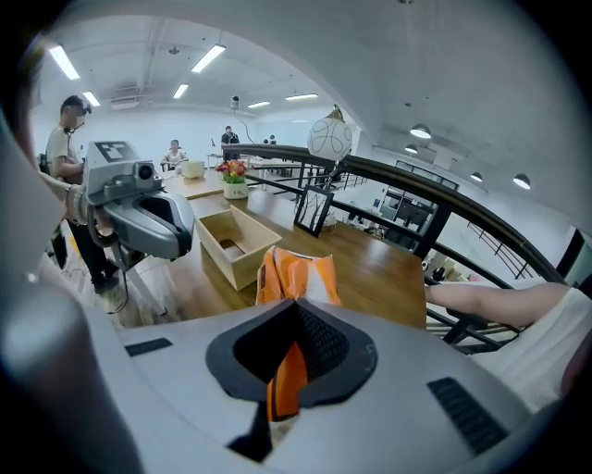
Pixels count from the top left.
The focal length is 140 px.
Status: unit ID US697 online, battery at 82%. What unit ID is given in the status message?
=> The unit ID given in the status message is US697.
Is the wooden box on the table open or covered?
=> The wooden box is open at the top, with no lid covering it.
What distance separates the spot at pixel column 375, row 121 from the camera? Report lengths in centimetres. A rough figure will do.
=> Somewhere near 328 centimetres.
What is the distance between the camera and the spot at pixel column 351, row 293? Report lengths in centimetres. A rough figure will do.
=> I'd estimate 28 centimetres.
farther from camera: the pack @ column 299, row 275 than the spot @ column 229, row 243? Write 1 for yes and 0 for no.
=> 0
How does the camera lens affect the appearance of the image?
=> The wide-angle lens curves straight lines and leaves dark, rounded corners around the view.
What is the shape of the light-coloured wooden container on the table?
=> Rectangular, like an open box
